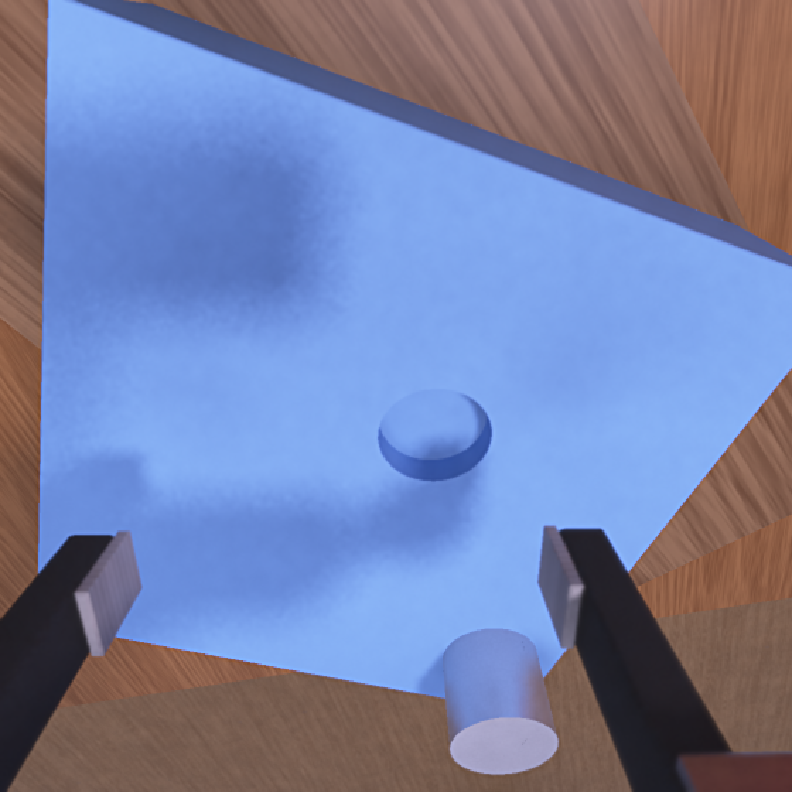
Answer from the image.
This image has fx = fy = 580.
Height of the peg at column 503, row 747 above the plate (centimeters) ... 3.3 cm
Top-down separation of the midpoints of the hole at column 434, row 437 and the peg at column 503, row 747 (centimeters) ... 10.9 cm
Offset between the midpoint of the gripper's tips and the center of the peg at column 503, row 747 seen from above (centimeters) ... 12.7 cm
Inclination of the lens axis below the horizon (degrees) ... 58°
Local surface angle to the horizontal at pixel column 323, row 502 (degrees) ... 0°
